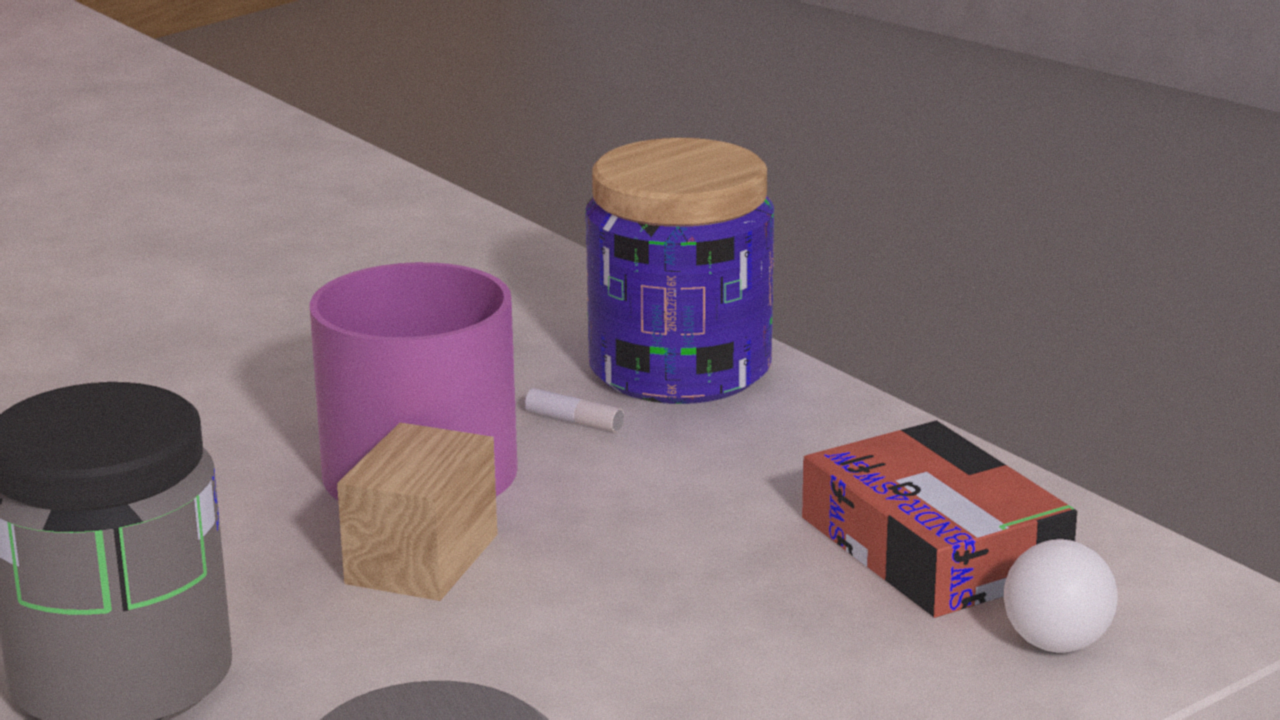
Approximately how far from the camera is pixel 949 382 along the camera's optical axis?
2.707m

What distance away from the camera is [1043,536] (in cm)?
87.2

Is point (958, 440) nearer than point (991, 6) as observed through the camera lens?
Yes

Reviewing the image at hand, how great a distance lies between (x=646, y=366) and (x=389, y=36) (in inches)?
120.85

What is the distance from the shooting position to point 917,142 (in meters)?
3.476

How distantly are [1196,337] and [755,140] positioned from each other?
2.921 feet

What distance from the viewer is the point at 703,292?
3.288 ft

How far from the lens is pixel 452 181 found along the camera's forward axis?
3343mm

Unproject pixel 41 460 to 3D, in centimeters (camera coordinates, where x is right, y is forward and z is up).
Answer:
(-19.4, 76.1, -3.3)

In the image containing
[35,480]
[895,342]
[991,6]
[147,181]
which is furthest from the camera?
[991,6]

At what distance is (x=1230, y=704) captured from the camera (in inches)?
32.18

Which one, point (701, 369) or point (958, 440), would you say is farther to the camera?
point (701, 369)

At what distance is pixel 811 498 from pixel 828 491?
0.015 metres

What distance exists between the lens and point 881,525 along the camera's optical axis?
2.881 feet

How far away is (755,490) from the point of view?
37.56 inches

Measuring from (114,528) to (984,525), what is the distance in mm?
315

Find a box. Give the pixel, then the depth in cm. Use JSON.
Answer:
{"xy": [931, 513], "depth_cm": 87.3}

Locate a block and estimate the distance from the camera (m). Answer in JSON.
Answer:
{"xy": [418, 511], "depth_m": 0.862}

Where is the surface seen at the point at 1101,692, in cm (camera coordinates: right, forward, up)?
(16.0, 81.4, -11.5)
